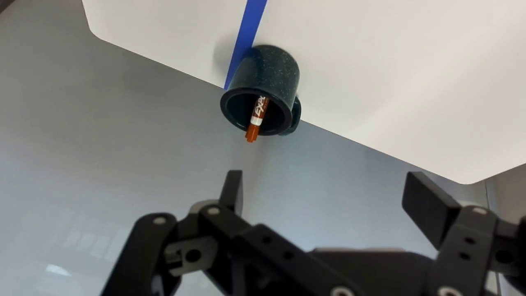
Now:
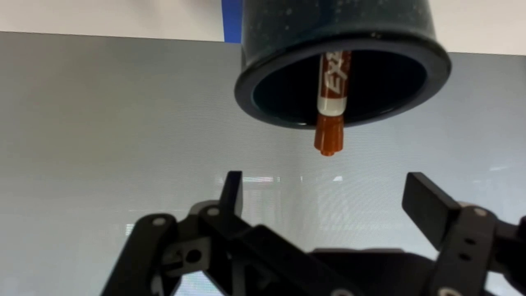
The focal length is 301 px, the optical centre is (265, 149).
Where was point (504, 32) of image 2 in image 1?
[348, 126]
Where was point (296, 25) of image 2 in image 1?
[245, 83]
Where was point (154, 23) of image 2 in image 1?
[197, 70]
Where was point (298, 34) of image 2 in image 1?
[244, 86]
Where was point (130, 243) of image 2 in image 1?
on the gripper
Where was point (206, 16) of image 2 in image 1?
[220, 74]
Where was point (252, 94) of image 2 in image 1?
[227, 103]
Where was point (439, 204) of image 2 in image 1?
on the gripper
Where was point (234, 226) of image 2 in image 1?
on the gripper
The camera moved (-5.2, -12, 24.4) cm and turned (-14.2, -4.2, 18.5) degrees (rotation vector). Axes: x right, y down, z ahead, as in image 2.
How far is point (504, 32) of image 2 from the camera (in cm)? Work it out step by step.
Same point in image 1: (348, 126)
Lens distortion: small
Corrected for the turn = (348, 126) rotated by (14.2, 4.2, -18.5) degrees = (353, 16)
Disparity in x = 353 − 504 = -151 px
Pixels from centre = 353 − 265 = 88 px
Depth = (focal length × move right − pixels from centre × move ahead) ÷ disparity = (301 × (-5.2) − 88 × 24.4) ÷ (-151) = (-1565.2 − 2147.2) ÷ (-151) = -3712.4 ÷ (-151) = 24.6 cm
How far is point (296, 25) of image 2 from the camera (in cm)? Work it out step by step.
Same point in image 1: (245, 83)
Lens distortion: small
Corrected for the turn = (245, 83) rotated by (14.2, 4.2, -18.5) degrees = (232, 8)
Disparity in x = 232 − 296 = -64 px
Pixels from centre = 232 − 265 = -33 px
Depth = (focal length × move right − pixels from centre × move ahead) ÷ disparity = (301 × (-5.2) − (-33) × 24.4) ÷ (-64) = (-1565.2 − (-805.2)) ÷ (-64) = -760 ÷ (-64) = 11.9 cm
